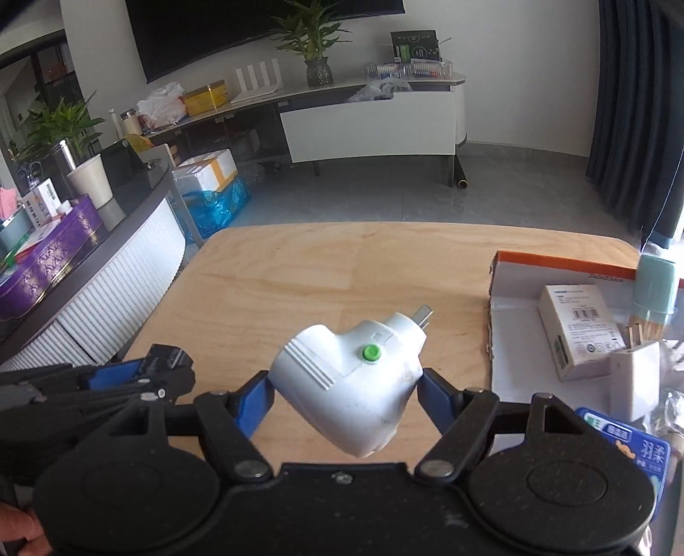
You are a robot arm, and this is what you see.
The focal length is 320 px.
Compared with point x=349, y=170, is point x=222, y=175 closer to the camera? yes
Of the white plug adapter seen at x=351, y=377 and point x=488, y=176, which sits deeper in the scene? point x=488, y=176
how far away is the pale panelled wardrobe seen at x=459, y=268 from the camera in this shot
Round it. I can't find the pale panelled wardrobe in this picture.
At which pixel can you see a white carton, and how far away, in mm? x=577, y=329, 191 millimetres
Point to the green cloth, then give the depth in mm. There isn't a green cloth in this view.
